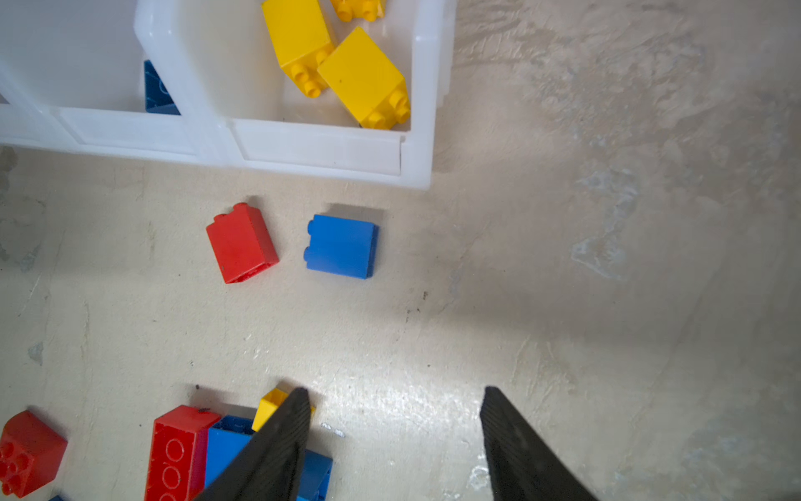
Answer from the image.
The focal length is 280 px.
Would it be wrong to say the blue brick seen at x=229, y=433 is in the left half of the picture? -> no
To list the yellow brick seen at x=368, y=84 after the blue brick seen at x=229, y=433 when naming things across the image from one edge to the other, which edge, left or right, do you begin at? -> left
